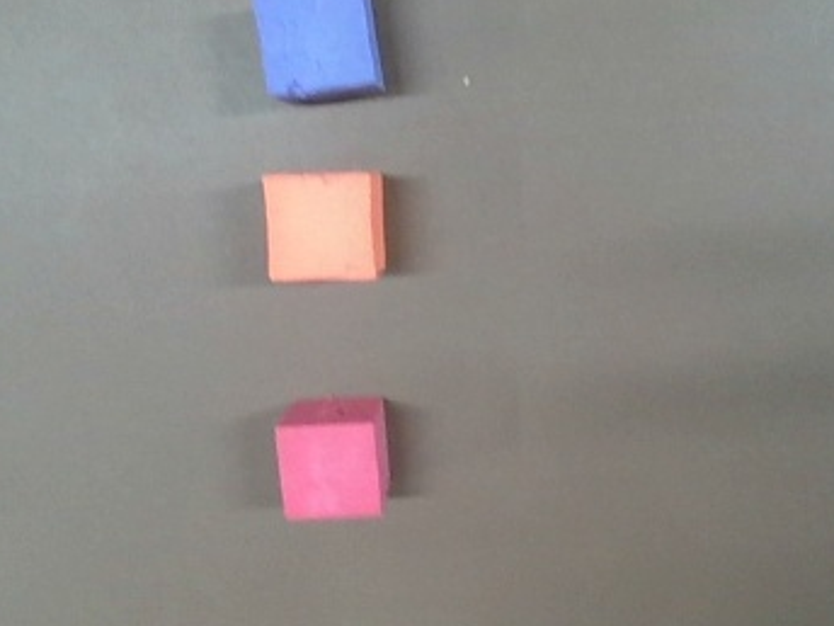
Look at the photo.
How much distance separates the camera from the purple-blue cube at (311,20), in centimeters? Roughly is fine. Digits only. 51
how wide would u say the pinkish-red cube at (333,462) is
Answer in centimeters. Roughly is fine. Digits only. 6
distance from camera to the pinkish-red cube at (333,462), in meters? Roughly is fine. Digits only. 0.56
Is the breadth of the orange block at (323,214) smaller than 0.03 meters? no
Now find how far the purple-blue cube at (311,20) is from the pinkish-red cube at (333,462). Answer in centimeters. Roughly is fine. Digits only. 25
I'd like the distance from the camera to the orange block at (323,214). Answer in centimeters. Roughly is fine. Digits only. 53
